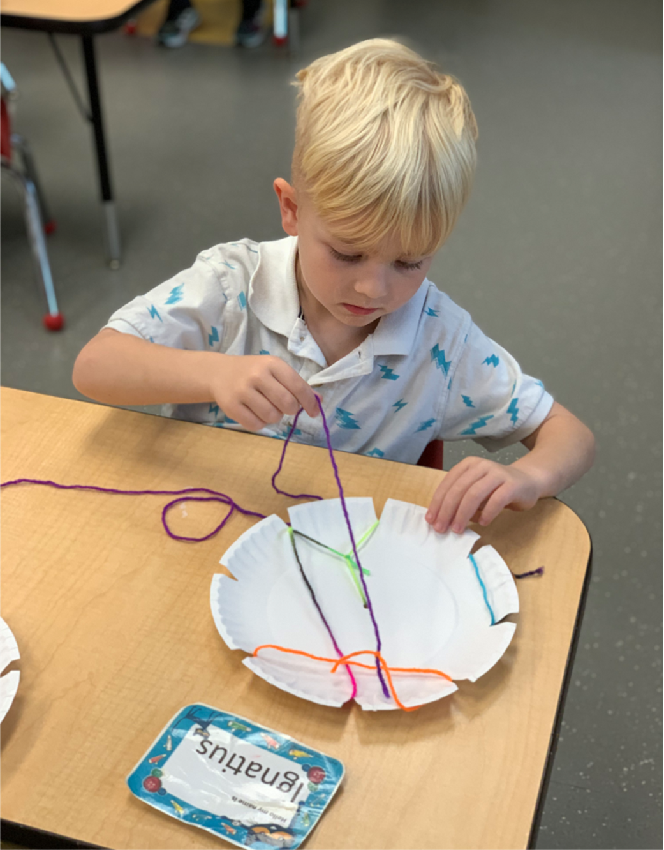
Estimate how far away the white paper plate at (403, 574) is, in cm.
68.8
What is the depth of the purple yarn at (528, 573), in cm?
71.8
